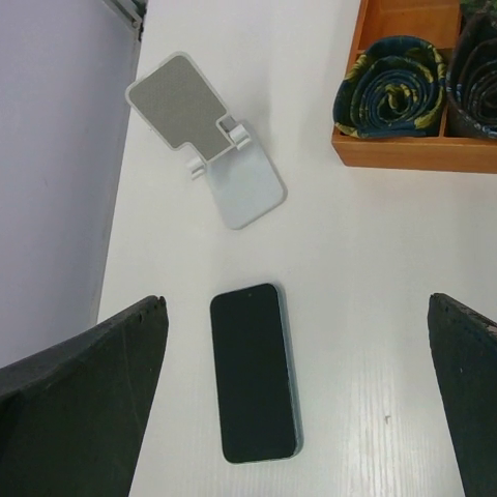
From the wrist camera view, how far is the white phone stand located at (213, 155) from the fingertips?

30.4 cm

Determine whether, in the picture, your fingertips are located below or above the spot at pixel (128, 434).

above

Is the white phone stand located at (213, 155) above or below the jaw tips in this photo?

above

